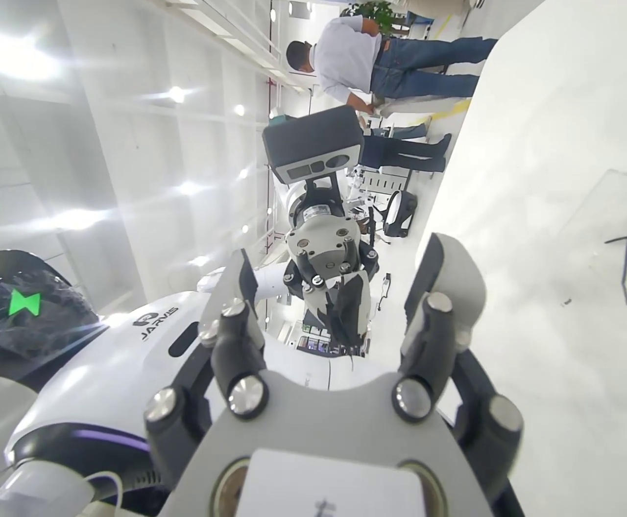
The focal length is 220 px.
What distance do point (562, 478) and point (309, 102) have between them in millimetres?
9499

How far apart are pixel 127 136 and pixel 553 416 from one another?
8017 mm

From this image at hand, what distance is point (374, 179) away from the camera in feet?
13.455

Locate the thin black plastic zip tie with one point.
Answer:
(350, 364)

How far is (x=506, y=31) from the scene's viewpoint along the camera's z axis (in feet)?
5.885

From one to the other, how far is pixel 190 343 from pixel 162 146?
7764 mm

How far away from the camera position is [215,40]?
20.059 ft

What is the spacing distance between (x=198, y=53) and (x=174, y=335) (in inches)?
333.63

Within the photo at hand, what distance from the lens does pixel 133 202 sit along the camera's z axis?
5.820 meters

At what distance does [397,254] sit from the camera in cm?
391.5

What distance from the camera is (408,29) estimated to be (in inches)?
180.81

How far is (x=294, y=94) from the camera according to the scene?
790.9 centimetres

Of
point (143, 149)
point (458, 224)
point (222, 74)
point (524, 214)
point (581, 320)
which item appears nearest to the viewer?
point (581, 320)

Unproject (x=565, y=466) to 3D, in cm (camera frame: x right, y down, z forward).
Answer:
(21.5, 20.7, 19.7)

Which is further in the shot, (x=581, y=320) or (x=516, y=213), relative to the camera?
(x=516, y=213)

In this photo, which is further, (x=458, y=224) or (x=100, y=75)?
(x=100, y=75)

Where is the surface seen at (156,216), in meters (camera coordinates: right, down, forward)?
(-5.117, -0.740, 6.340)

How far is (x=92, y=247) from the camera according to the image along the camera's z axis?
5.317 m
